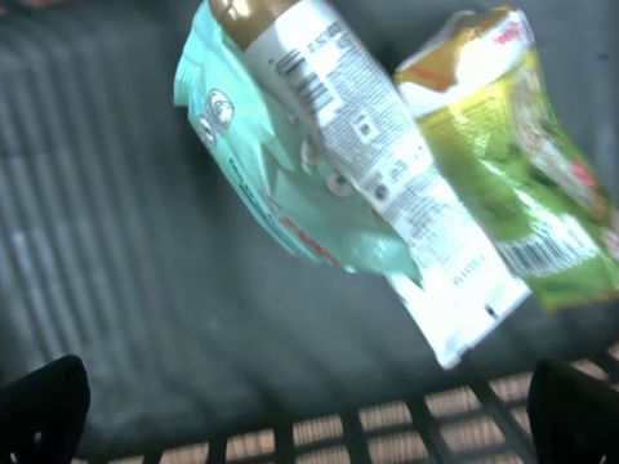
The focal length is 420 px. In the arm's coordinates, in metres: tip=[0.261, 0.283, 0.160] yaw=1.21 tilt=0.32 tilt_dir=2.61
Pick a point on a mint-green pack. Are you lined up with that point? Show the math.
Mint-green pack: pixel (308, 208)
Where the gripper would land: (284, 260)
Error right in the image ~ 0.008 m
Error up in the image ~ 0.033 m
Image right, in the arm's axes = (cos(yaw), sin(yaw)) = (cos(1.21), sin(1.21)) = (0.353, 0.936)
Image up, in the arm's axes = (-sin(yaw), cos(yaw)) = (-0.936, 0.353)
Move = error right * image right + error up * image up = 0.008 * (0.353, 0.936) + 0.033 * (-0.936, 0.353) = (-0.028, 0.019) m
New position = tip + move = (0.261, 0.283) + (-0.028, 0.019) = (0.233, 0.302) m
Distance to move = sqrt((-0.028)**2 + 0.019**2) = 0.034 m
Lined up (within 0.02 m)? 0.034 >= 0.02, so no
